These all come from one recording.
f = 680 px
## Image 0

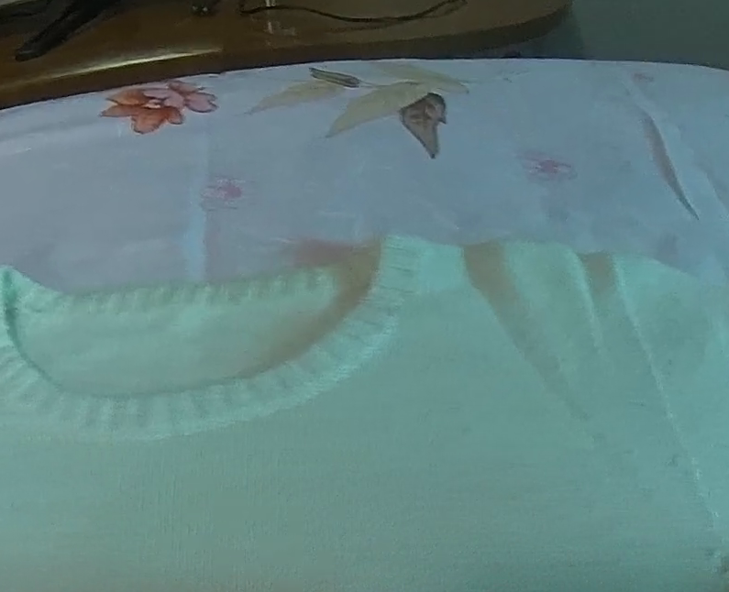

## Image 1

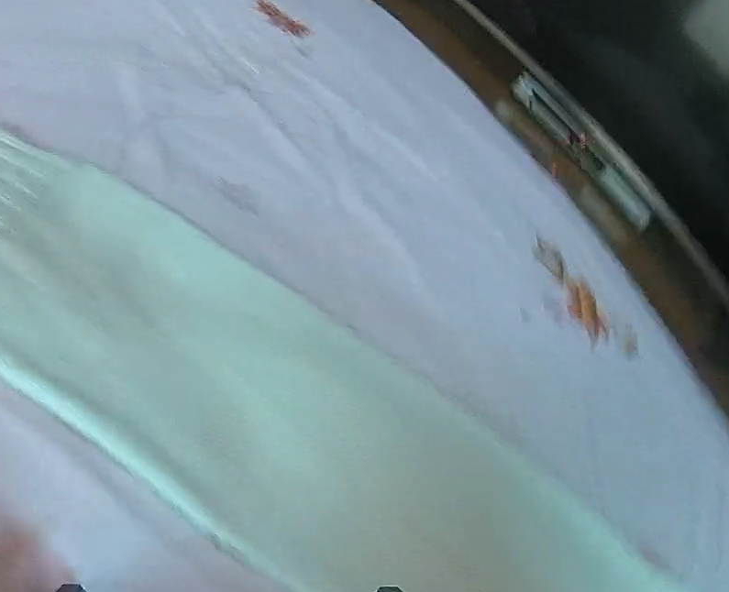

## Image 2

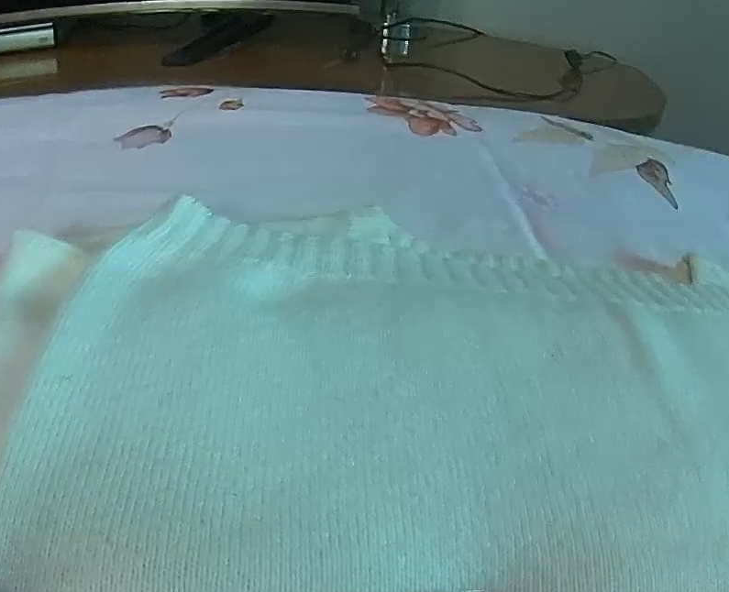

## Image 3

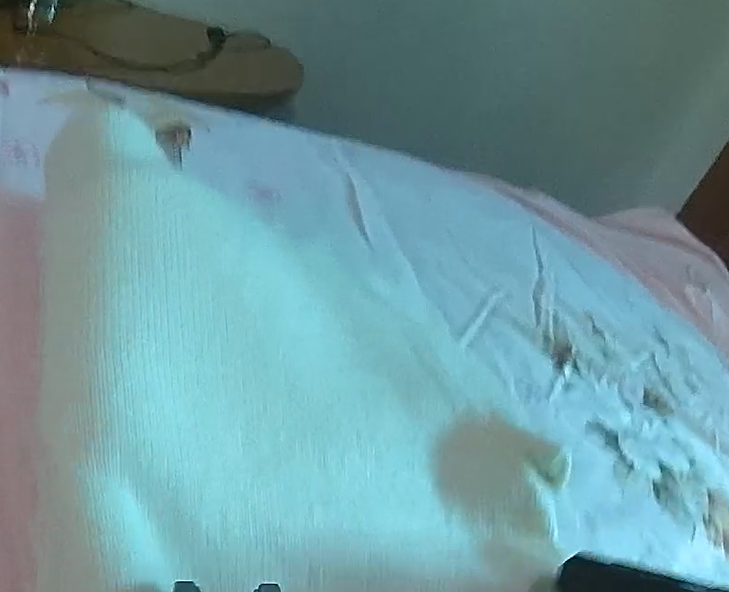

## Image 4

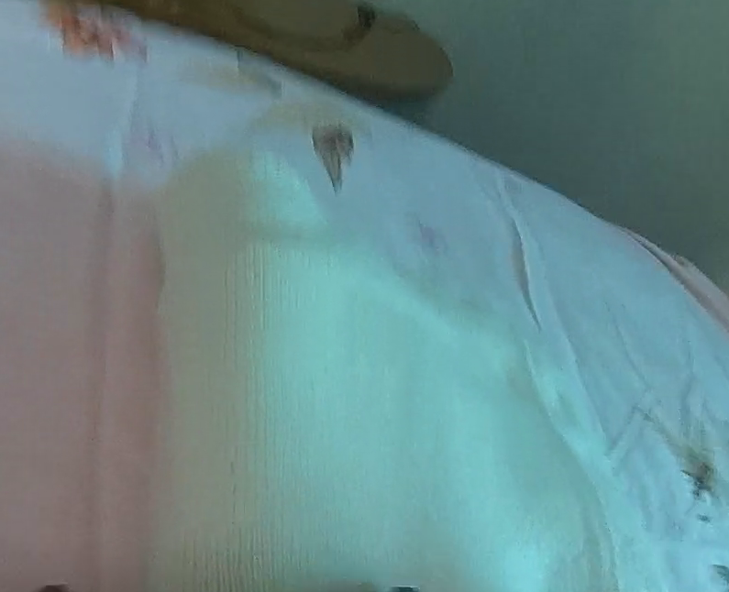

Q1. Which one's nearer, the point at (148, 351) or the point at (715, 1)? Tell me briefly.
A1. The point at (148, 351), I think.

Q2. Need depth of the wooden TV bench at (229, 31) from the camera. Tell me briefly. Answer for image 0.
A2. About 0.716 m.

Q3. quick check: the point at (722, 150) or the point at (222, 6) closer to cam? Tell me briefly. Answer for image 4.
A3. The point at (222, 6), by the look of it.

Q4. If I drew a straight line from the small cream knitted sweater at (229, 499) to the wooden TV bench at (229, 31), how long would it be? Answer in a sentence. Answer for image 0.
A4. It's about 0.649 m.

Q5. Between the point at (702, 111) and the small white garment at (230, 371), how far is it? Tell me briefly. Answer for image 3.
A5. Estimated: 1.876 m.

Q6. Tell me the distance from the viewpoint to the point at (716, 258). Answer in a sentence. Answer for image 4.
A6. I'd estimate 1.606 m.

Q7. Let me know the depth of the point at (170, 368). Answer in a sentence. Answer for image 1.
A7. The point at (170, 368) sits about 0.177 m away.

